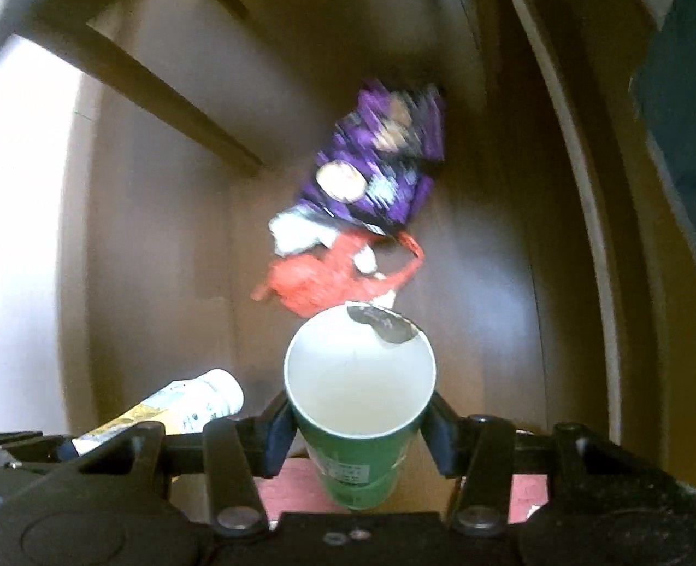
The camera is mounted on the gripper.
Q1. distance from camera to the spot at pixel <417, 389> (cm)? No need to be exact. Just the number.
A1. 11

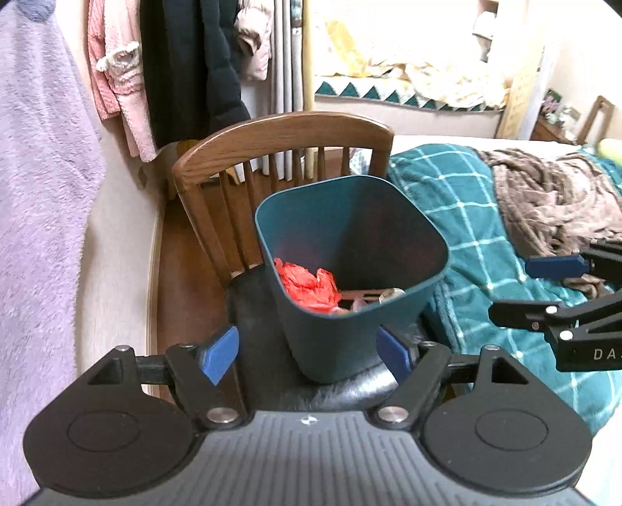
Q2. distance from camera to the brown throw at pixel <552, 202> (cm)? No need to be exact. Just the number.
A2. 60

